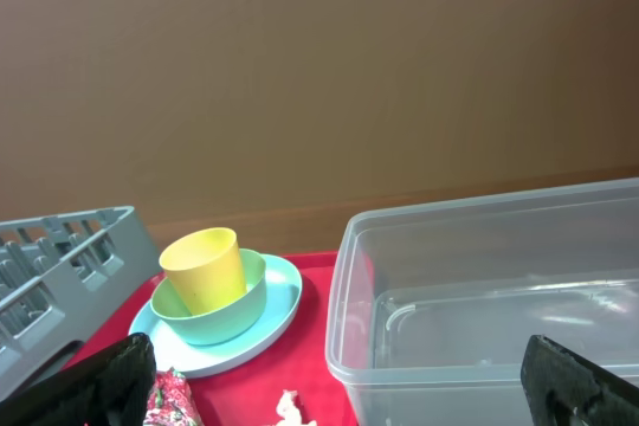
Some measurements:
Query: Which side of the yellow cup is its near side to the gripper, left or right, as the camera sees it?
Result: right
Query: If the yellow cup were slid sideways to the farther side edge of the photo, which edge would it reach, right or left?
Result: right
